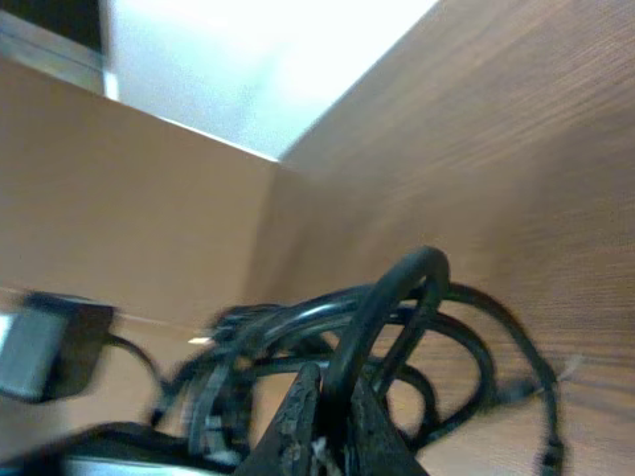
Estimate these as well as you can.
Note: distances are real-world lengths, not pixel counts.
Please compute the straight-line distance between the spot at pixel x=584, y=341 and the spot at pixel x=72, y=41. The spot at pixel x=72, y=41 lies at a distance from the spot at pixel x=584, y=341 of about 99cm.
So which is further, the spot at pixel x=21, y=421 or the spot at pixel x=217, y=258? Looking at the spot at pixel x=21, y=421 and the spot at pixel x=217, y=258, the one further back is the spot at pixel x=217, y=258.
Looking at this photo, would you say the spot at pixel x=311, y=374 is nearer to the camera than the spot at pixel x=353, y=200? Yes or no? yes
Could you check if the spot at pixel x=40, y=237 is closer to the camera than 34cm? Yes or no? no
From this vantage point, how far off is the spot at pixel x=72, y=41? The spot at pixel x=72, y=41 is at a depth of 86cm.
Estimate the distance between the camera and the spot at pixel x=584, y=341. The spot at pixel x=584, y=341 lies at roughly 22cm from the camera.
